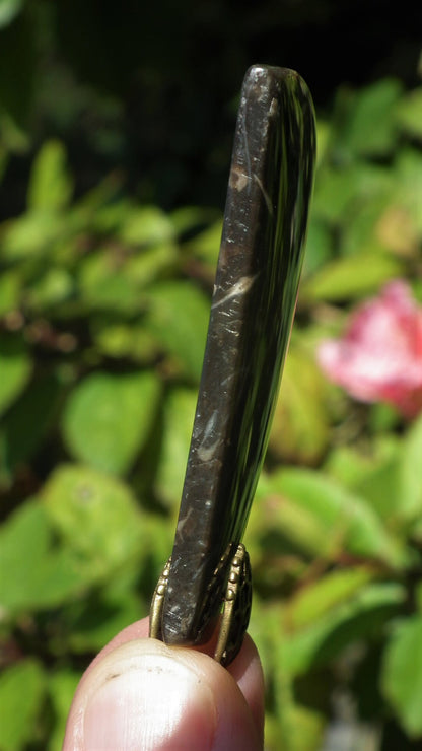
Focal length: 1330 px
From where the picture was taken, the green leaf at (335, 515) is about 34.1 cm away.
